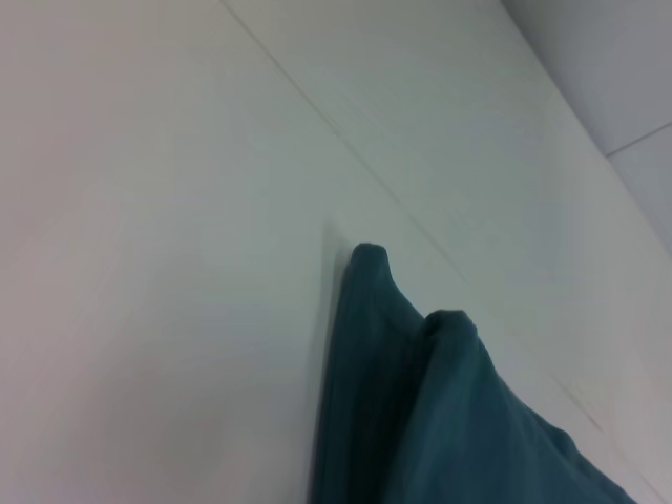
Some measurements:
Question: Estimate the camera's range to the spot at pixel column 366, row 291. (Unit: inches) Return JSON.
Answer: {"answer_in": 10.7}

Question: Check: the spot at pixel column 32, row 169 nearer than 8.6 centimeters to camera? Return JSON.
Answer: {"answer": false}

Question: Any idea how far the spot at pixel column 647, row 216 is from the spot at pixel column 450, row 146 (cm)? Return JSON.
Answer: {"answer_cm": 64.5}

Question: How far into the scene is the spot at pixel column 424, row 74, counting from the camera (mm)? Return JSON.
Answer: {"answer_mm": 461}

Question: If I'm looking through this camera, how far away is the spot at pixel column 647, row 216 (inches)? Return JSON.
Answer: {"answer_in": 37.7}

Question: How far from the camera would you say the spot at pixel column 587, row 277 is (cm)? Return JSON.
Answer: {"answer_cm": 56.7}

